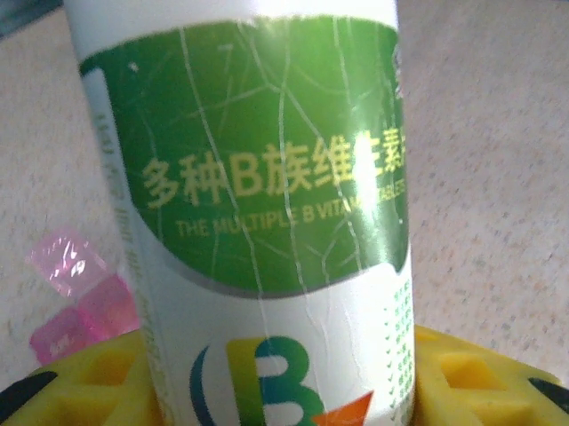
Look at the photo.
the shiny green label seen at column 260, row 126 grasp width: 0.038 metres
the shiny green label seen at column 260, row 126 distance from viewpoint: 0.040 metres
